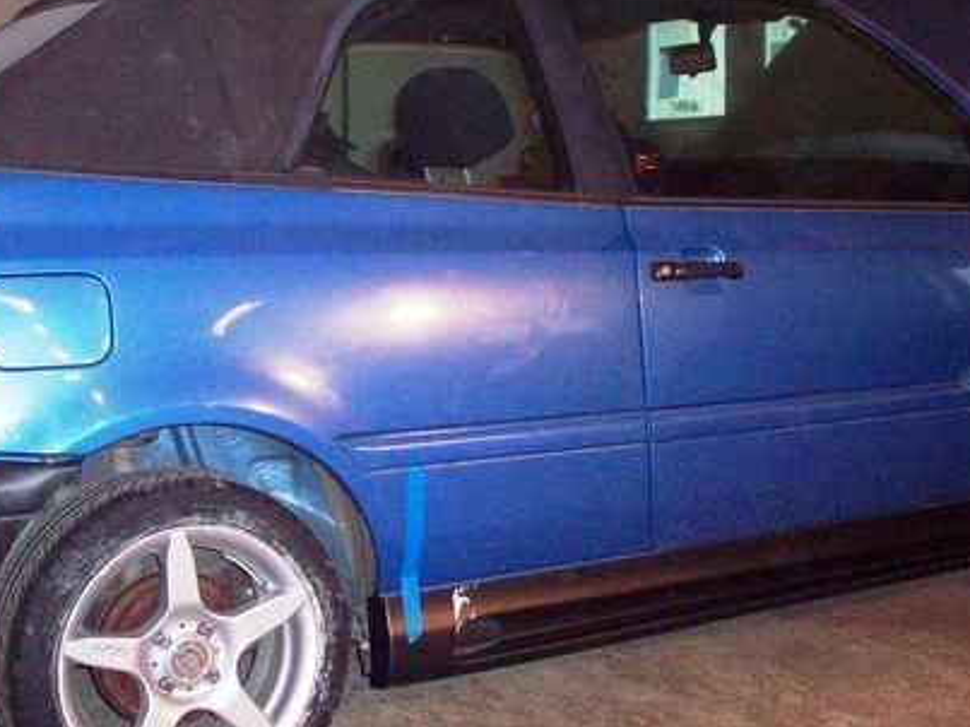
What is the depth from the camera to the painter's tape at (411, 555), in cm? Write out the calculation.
Opposite edges: (414, 466), (411, 643)
True span across the view ≈ 29.0 cm
Apparent span = sqrt((414 - 411)^2 + (643 - 466)^2) = 177 px
Focal length ≈ 1650 px
Distance from the camera = focal length * true span / apparent span = 1650 * 29.0 / 177 = 270.3 cm
